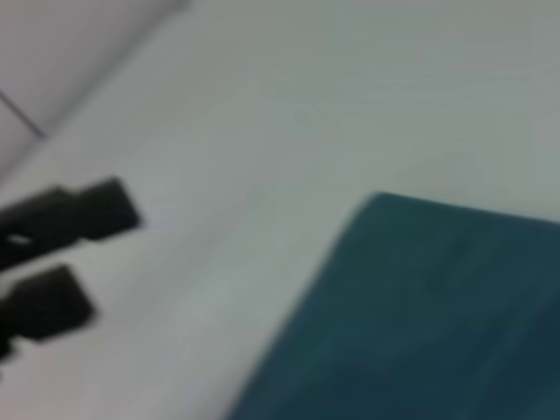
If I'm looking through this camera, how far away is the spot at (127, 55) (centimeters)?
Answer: Approx. 80.8 cm.
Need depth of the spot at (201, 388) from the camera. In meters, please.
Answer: Approx. 0.407 m.
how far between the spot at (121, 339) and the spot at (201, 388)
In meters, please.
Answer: Approx. 0.088 m.
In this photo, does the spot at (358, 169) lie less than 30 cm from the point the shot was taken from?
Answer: No.
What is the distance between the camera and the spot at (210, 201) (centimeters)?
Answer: Approx. 52.8 cm.
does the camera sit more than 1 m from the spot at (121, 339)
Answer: No.
